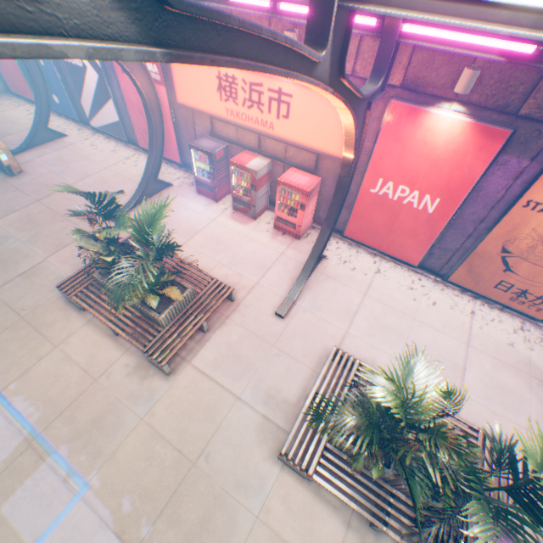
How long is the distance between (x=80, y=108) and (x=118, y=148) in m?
3.13

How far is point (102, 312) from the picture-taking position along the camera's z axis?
24.6 feet

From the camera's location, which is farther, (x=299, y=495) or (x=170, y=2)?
(x=299, y=495)

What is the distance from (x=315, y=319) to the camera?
776cm

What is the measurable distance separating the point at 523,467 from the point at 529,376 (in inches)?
188

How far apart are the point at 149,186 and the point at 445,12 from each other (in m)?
10.2

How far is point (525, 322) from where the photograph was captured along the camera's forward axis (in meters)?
8.12

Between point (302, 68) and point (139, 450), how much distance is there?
7064 millimetres

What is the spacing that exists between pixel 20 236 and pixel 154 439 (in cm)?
835

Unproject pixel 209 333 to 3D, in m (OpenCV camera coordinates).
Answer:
(-1.65, 1.67, 7.28)

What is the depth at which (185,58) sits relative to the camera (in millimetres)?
1570

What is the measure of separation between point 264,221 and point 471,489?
8.82 m

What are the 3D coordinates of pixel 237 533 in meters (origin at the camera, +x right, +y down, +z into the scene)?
(-0.61, 4.68, 4.86)

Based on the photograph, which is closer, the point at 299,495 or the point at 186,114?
the point at 299,495

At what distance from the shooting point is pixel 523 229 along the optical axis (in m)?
6.68

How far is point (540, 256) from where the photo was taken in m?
6.87

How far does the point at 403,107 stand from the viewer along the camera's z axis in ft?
21.0

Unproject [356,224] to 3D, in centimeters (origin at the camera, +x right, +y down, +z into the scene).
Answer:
(288, -159, 916)

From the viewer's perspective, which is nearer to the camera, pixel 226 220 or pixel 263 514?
pixel 263 514

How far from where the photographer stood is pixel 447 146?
6.43 metres

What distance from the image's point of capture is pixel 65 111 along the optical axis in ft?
47.0

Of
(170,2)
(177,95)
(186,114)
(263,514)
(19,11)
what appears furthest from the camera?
(186,114)

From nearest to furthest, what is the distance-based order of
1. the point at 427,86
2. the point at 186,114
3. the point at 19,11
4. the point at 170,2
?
the point at 19,11, the point at 170,2, the point at 427,86, the point at 186,114
